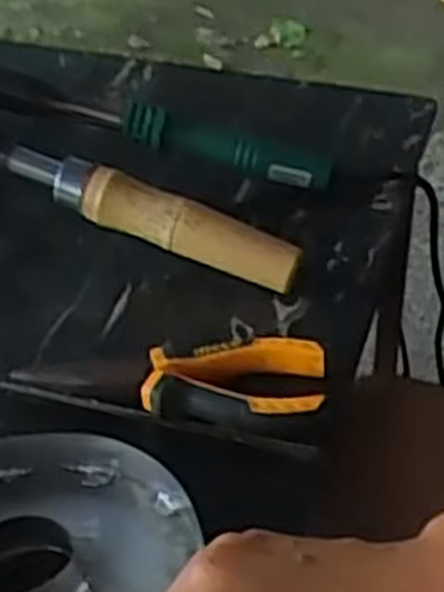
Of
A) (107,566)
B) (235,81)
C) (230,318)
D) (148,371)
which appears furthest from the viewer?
(235,81)

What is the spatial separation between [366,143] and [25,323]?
0.255 metres

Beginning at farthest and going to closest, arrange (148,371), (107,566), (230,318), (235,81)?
(235,81)
(230,318)
(148,371)
(107,566)

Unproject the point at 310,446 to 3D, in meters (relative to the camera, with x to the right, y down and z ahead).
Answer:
(0.042, 0.071, 0.462)

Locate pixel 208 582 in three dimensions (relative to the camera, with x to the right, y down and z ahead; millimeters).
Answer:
(-5, 89, 301)

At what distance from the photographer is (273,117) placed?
0.684 metres

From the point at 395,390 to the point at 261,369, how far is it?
12.8 cm

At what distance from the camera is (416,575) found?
1.007 ft

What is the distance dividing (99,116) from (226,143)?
7.6cm

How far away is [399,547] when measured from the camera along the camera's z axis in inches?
12.82

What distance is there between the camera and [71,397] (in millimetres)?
494

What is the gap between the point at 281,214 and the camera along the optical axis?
0.591 m

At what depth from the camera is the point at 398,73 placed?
2.440 metres

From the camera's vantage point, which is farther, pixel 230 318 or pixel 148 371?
pixel 230 318

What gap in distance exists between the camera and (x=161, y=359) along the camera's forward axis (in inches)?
19.13

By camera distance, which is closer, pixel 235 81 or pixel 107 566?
pixel 107 566

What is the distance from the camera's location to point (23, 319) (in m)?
0.546

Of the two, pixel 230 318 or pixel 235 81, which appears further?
pixel 235 81

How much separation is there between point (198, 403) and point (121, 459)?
4.5 centimetres

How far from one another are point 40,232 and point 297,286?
6.51 inches

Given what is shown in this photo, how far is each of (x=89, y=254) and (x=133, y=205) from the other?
6.4cm

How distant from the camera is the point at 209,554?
0.314m

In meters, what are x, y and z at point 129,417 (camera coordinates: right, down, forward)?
(-0.046, 0.060, 0.489)
